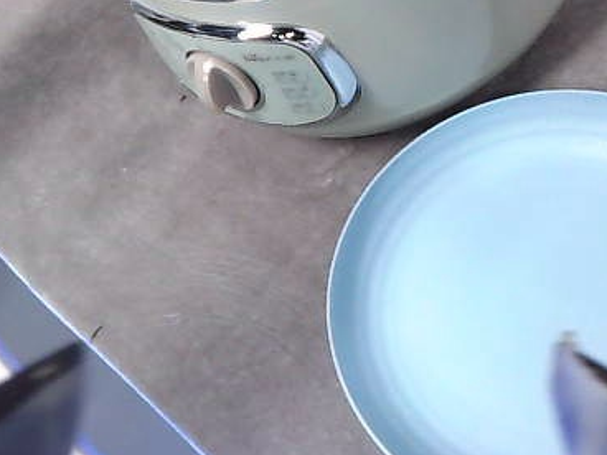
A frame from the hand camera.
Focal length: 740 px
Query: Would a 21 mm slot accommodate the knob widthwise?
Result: No
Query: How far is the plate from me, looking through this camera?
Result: About 355 mm
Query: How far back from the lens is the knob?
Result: About 356 mm
